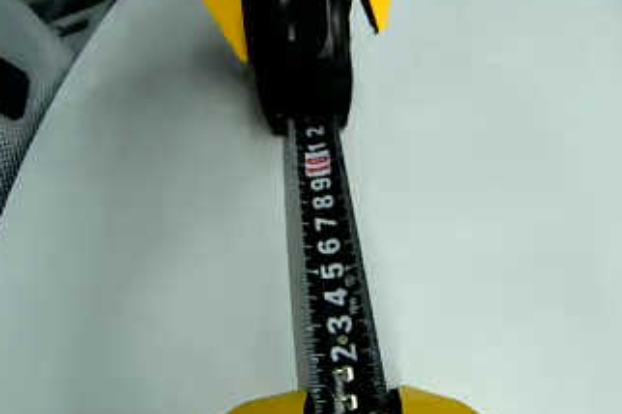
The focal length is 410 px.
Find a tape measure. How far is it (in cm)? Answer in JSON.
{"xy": [344, 378], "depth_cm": 11.8}
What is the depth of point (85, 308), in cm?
14.6
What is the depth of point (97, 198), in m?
0.182
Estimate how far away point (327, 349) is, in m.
0.125
